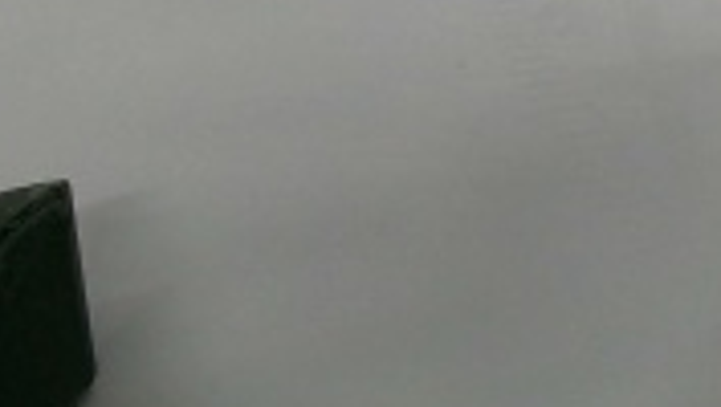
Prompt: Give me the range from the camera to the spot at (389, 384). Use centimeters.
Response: About 10.5 centimeters.

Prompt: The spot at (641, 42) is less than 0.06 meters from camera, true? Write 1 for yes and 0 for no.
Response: 0

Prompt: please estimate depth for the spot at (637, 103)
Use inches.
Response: About 4.6 inches.

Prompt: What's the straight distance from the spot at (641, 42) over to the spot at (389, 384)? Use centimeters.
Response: About 5.9 centimeters, straight-line.

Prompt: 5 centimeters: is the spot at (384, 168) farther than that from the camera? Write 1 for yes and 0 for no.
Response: 1

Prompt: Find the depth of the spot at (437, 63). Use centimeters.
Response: The spot at (437, 63) sits about 12.2 centimeters away.

